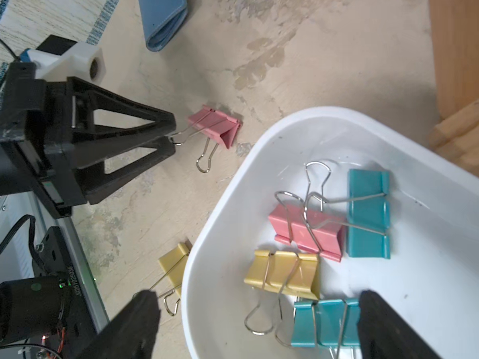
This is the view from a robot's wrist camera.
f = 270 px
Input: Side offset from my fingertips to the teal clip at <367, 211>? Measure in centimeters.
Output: Right 6.8 cm
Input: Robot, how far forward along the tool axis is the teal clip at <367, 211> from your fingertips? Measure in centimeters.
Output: ~7.4 cm
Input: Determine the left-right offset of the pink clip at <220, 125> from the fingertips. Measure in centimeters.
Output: Left 3.7 cm
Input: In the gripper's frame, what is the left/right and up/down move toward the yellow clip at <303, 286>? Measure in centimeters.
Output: Right 3.0 cm, down 6.7 cm
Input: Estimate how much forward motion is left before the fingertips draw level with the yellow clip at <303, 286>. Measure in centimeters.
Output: ~6.3 cm
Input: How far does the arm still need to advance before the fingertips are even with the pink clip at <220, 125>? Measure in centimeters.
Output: ~17.9 cm
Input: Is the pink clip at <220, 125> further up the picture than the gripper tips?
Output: Yes
